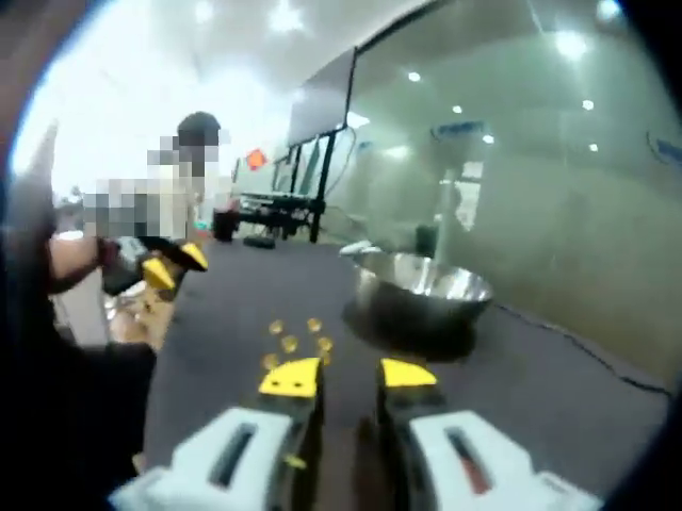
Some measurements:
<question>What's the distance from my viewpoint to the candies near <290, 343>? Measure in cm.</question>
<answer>Roughly 22.9cm.</answer>
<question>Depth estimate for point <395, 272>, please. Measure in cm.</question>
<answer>Roughly 37.1cm from the viewpoint.</answer>
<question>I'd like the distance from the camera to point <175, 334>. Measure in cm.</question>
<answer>The camera is 18.0cm from point <175, 334>.</answer>
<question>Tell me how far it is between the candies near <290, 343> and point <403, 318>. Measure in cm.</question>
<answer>Just about 12.6cm.</answer>
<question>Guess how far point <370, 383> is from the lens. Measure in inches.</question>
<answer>That's 7.4in.</answer>
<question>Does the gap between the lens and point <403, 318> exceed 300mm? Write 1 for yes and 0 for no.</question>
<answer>0</answer>
